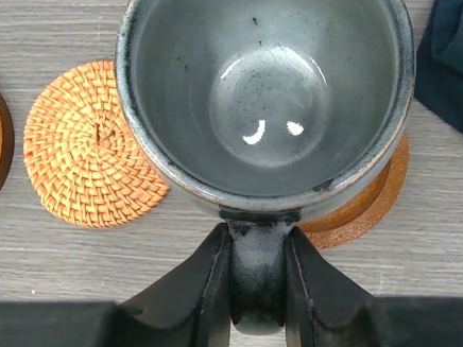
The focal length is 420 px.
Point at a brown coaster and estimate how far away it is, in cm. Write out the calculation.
Pixel: (91, 175)
Edge pixels: (54, 81), (117, 224)
Size in the image = √((117 − 54)² + (224 − 81)²) = 156 px
True size ≈ 9.5 cm
Distance = focal length × true size / size in the image = 420 × 9.5 / 156 = 25.6 cm
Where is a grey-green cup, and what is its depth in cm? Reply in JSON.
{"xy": [266, 45], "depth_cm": 13.4}
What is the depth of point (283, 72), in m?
0.135
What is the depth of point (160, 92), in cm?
11.9
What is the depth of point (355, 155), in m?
0.116
